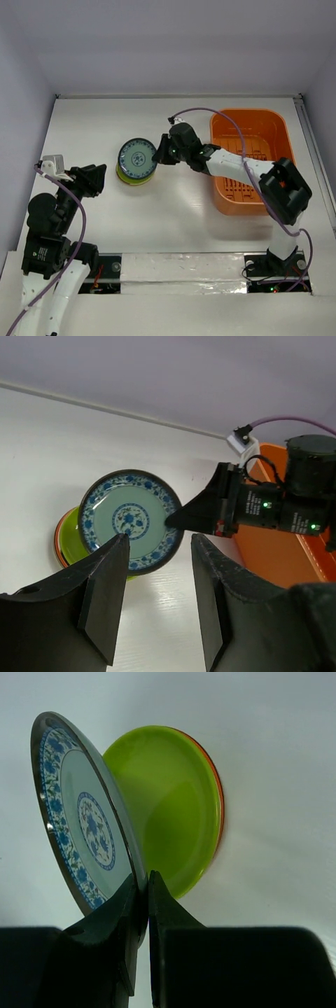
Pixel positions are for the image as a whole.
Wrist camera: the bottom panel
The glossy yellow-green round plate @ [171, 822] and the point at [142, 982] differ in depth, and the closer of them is the point at [142, 982].
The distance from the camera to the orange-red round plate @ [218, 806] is 20.8 cm.
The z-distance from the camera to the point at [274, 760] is 20.6 cm.
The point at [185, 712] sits 24.3 cm from the camera.
